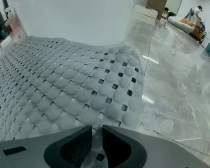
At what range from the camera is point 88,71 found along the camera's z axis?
0.151 m

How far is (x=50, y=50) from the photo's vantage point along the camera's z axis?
0.199 m

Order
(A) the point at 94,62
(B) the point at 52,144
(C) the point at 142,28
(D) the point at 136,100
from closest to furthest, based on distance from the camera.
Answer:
(B) the point at 52,144
(D) the point at 136,100
(A) the point at 94,62
(C) the point at 142,28

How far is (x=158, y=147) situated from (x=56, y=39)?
386 mm

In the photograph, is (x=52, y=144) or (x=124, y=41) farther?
(x=124, y=41)

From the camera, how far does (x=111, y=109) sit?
11.2 centimetres

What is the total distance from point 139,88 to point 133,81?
0.018 meters

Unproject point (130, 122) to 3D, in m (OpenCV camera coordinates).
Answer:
(0.039, 0.057, 0.103)

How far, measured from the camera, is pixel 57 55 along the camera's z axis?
0.184m

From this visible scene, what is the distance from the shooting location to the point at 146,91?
0.478ft

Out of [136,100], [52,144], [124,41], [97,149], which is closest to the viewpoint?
[52,144]

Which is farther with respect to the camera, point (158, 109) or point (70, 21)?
point (70, 21)

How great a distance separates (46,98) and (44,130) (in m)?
0.057

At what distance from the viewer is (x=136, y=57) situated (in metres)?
0.172

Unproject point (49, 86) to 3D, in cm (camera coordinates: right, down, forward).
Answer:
(-10.9, 0.3, 12.7)

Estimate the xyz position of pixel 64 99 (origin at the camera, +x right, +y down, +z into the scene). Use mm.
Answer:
(-68, 26, 115)

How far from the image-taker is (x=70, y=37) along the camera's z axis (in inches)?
8.78

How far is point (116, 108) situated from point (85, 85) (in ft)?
0.221

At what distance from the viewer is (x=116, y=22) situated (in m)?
0.172

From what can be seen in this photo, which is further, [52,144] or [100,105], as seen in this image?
[100,105]

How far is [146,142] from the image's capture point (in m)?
0.053

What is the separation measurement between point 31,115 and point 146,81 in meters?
0.240

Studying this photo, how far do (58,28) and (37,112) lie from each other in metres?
0.278
